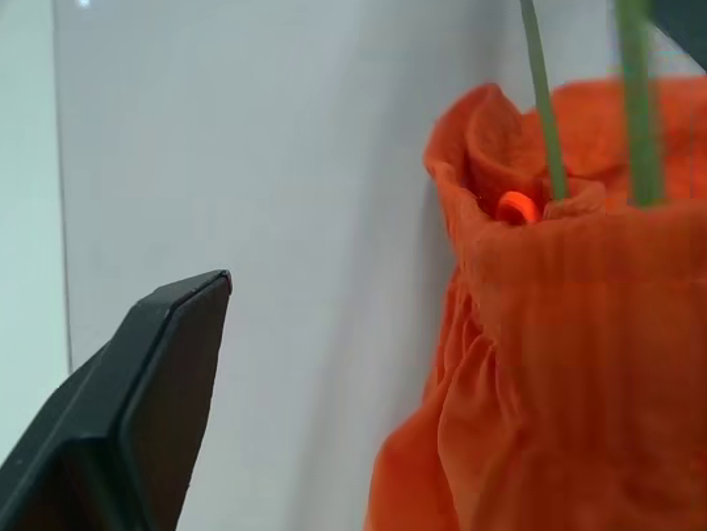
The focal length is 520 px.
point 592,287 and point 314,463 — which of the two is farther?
point 314,463

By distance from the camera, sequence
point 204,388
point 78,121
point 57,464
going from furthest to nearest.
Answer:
point 78,121
point 204,388
point 57,464

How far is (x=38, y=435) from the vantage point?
0.062 m

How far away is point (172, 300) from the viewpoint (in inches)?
3.19

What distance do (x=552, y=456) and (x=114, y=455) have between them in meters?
0.057

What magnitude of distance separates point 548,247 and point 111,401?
5.9 cm

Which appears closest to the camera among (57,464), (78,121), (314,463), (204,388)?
(57,464)

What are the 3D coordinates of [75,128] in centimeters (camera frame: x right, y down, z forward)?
(-23.0, -11.4, 42.9)

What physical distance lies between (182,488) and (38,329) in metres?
0.327

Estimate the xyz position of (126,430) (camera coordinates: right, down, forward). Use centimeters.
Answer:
(-2.7, 2.0, 6.2)

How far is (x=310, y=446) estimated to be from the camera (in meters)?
0.235

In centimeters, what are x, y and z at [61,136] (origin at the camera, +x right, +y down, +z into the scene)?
(-24.3, -10.8, 43.0)

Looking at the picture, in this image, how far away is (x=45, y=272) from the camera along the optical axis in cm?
36.6

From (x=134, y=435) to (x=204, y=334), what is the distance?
25 mm

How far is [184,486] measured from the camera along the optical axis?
0.077m

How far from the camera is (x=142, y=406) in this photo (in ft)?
0.215

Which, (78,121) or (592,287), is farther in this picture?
(78,121)

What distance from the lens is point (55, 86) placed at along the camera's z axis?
1.524 feet

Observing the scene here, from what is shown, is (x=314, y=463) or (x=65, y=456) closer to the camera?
(x=65, y=456)

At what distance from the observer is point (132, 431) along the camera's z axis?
0.063 meters

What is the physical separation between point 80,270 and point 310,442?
0.720 feet

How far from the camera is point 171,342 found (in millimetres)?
73
